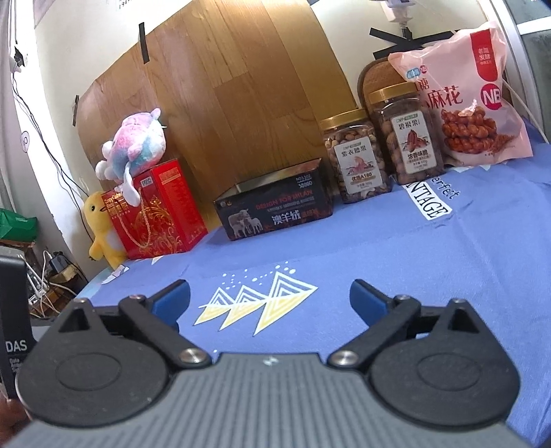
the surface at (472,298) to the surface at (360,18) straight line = 0.516 m.
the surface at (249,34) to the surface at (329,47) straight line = 0.164 m.
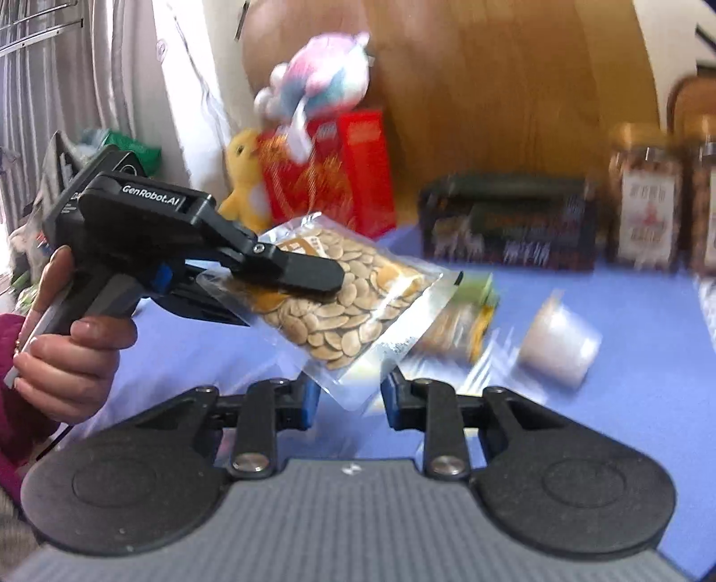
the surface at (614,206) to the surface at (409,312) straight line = 0.299 m.
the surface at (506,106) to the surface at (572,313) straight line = 0.309 m.
